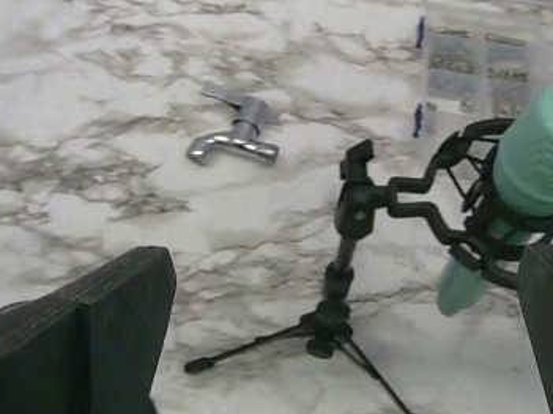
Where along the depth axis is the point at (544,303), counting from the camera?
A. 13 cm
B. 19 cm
A
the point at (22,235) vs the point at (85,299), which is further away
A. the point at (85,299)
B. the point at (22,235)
B
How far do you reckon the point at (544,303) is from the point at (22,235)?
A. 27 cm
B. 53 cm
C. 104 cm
B
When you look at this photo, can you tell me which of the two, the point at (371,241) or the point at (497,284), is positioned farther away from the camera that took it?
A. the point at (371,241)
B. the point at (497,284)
A
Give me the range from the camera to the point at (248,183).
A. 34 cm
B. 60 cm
B
